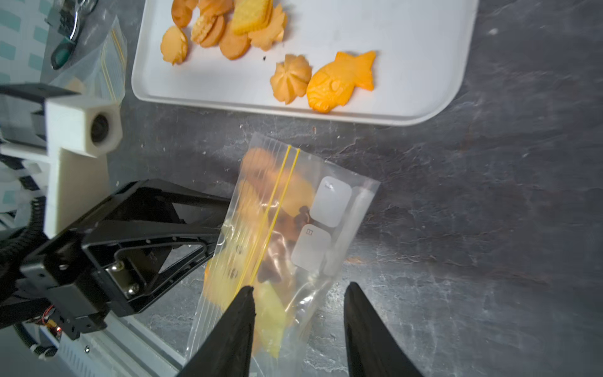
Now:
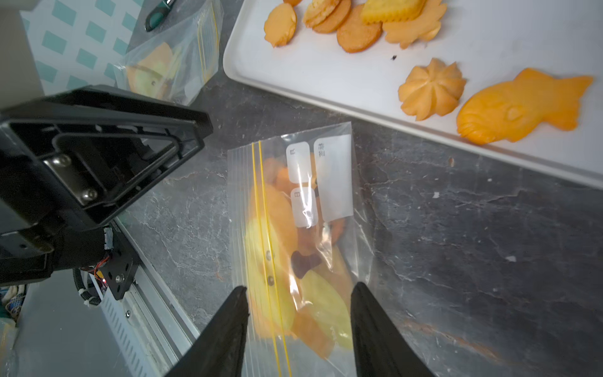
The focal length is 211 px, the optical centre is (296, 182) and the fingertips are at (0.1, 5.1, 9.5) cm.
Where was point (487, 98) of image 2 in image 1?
[317, 78]
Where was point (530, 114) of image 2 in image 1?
[344, 84]
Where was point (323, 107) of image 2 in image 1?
[222, 108]
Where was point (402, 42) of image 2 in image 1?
[262, 46]
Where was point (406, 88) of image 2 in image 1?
[272, 81]
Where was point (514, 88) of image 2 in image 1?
[331, 67]
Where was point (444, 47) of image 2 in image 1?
[294, 44]
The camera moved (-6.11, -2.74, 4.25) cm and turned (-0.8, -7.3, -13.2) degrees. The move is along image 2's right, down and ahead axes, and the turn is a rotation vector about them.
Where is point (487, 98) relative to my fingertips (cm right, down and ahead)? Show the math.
Same point in image 1: (317, 78)
Lens distortion: small
With the camera's turn undone = (317, 78) rotated by (0.8, 7.3, 13.2) degrees = (369, 82)
Shift in x = 369 − 487 = -118 px
Pixels from centre = 369 − 296 = 73 px
Depth = (focal length × move right − pixels from centre × move ahead) / shift = (211 × (-6.11) − 73 × 4.25) / (-118) = (-1289.21 − 310.25) / (-118) = -1599.46 / (-118) = 13.6 cm
Right of the camera ≈ 12.4 cm
Down from the camera ≈ -5.0 cm
From the fingertips = (right, down, depth) − fingertips = (12.4, -5.0, 13.6) − (0.1, 5.1, 9.5) = (12.3, -10.1, 4.1) cm
Between the fingers? no
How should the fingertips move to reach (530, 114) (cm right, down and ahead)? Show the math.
Same point in image 1: (344, 84)
Lens distortion: small
With the camera's turn undone = (344, 84) rotated by (0.8, 7.3, 13.2) degrees = (396, 93)
Shift in x = 396 − 530 = -134 px
Pixels from centre = 396 − 296 = 100 px
Depth = (focal length × move right − pixels from centre × move ahead) / shift = (211 × (-6.11) − 100 × 4.25) / (-134) = (-1289.21 − 425) / (-134) = -1714.21 / (-134) = 12.8 cm
Right of the camera ≈ 14.3 cm
Down from the camera ≈ -3.8 cm
From the fingertips = (right, down, depth) − fingertips = (14.3, -3.8, 12.8) − (0.1, 5.1, 9.5) = (14.2, -8.9, 3.3) cm
Between the fingers? no
